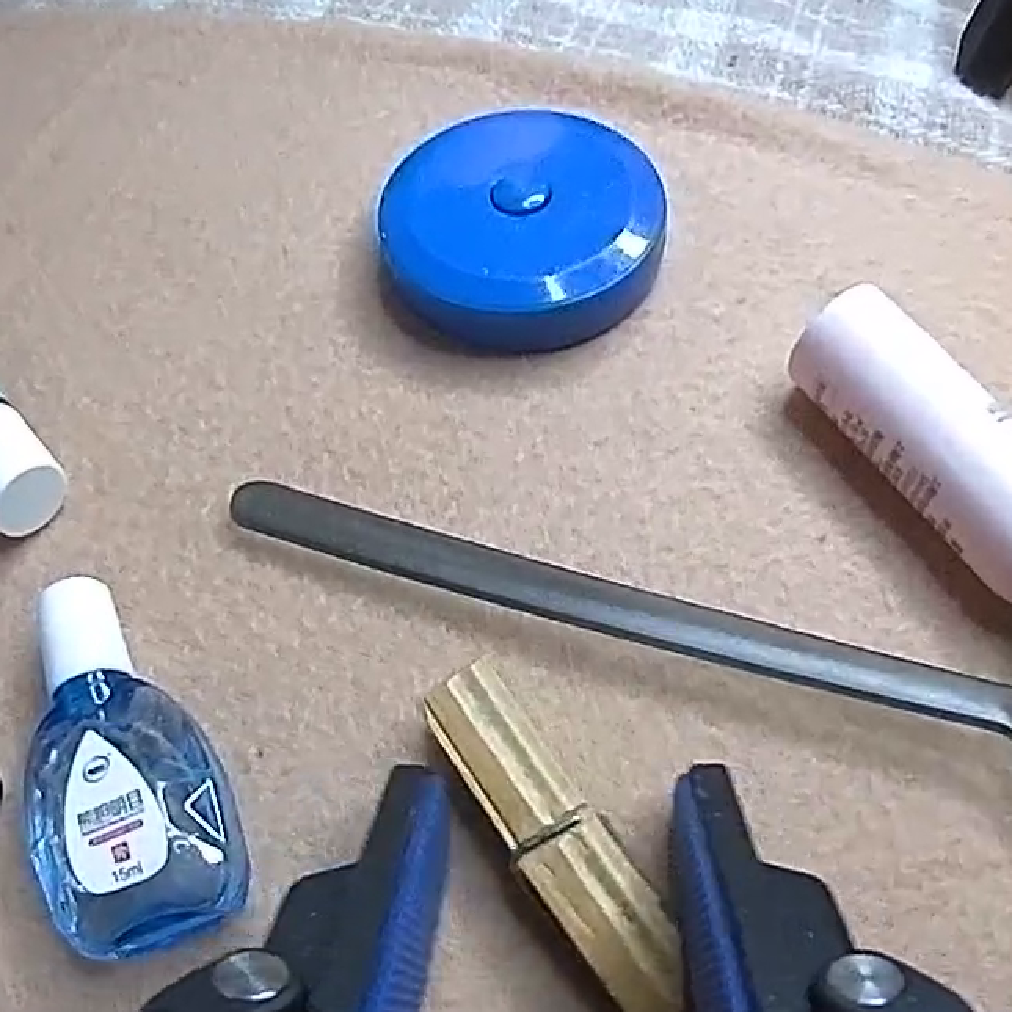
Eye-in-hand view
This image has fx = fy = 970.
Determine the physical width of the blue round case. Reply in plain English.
Side to side, the width of the blue round case is about 1.9 inches.
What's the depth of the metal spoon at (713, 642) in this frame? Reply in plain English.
By my estimate, the metal spoon at (713, 642) is 5.3 inches from the camera.
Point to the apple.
I don't see the apple anywhere in the frame.
